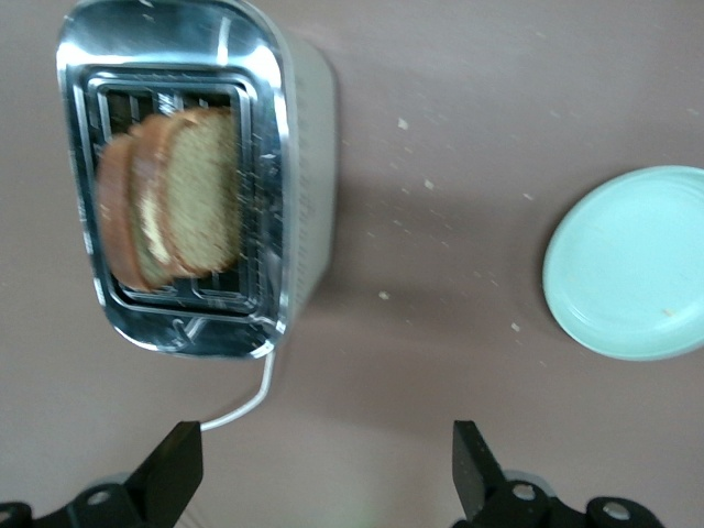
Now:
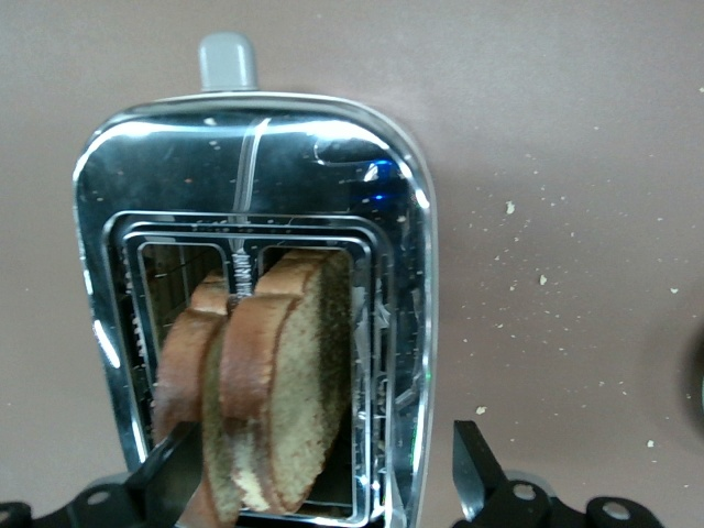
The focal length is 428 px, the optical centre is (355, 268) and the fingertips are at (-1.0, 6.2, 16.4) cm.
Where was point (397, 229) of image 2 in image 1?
[262, 79]
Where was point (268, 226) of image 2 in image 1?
[182, 77]
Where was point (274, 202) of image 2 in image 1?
[183, 57]
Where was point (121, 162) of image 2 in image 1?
[88, 27]
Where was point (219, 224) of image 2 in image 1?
[151, 75]
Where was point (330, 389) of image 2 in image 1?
[229, 215]
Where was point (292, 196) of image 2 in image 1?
[193, 52]
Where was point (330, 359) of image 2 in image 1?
[229, 192]
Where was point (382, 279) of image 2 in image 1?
[256, 116]
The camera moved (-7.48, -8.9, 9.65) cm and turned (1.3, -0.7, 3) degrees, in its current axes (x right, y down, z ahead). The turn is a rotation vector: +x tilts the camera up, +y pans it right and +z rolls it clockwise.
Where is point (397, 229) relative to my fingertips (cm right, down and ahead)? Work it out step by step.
Same point in image 1: (262, 79)
Lens distortion: small
With the camera's turn undone = (262, 79) rotated by (-1.3, 0.7, -3) degrees = (259, 96)
Parallax in x = 259 - 397 = -138 px
Pixels from centre = 259 - 355 = -96 px
Depth = (focal length * move right - pixels from centre * move ahead) / parallax = (428 * (-7.48) - (-96) * 9.65) / (-138) = (-3201.44 - (-926.4)) / (-138) = -2275.04 / (-138) = 16.5 cm
Right of the camera = (x - centre x) * depth / focal length = (397 - 355) * 16.5 / 428 = 1.6 cm
Down from the camera = (y - centre y) * depth / focal length = (229 - 268) * 16.5 / 428 = -1.5 cm
From the fingertips = (right, down, depth) - fingertips = (1.6, -1.5, 16.5) - (-1.0, 6.2, 16.4) = (2.6, -7.7, 0.1) cm
Would closing now pinch that exact spot? no
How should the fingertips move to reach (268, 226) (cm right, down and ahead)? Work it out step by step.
Same point in image 1: (182, 77)
Lens distortion: small
With the camera's turn undone = (182, 77) rotated by (-1.3, 0.7, -3) degrees = (180, 98)
Parallax in y = 98 - 226 = -128 px
Pixels from centre = 98 - 268 = -170 px
Depth = (focal length * move down - pixels from centre * move ahead) / parallax = (428 * (-8.9) - (-170) * 9.65) / (-128) = (-3809.2 - (-1640.5)) / (-128) = -2168.7 / (-128) = 16.9 cm
Right of the camera = (x - centre x) * depth / focal length = (268 - 355) * 16.9 / 428 = -3.4 cm
Down from the camera = (y - centre y) * depth / focal length = (226 - 268) * 16.9 / 428 = -1.7 cm
From the fingertips = (right, down, depth) - fingertips = (-3.4, -1.7, 16.9) - (-1.0, 6.2, 16.4) = (-2.4, -7.9, 0.5) cm
Would closing now pinch that exact spot? no
